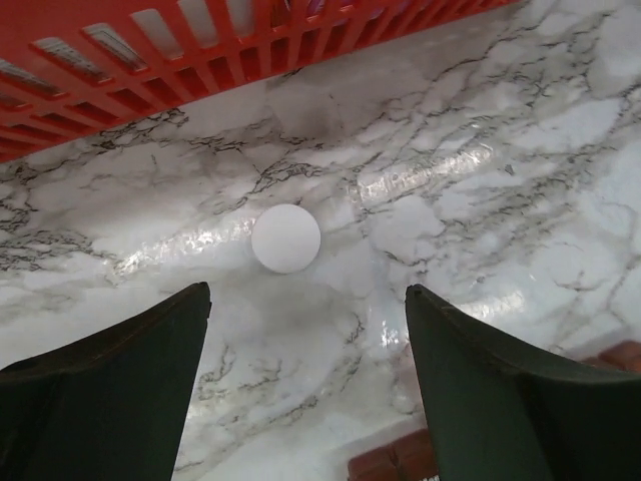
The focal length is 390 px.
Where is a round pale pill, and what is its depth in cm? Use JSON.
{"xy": [285, 234], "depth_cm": 23.0}
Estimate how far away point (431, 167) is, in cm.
23.7
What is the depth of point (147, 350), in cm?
9.9
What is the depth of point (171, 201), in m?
0.225
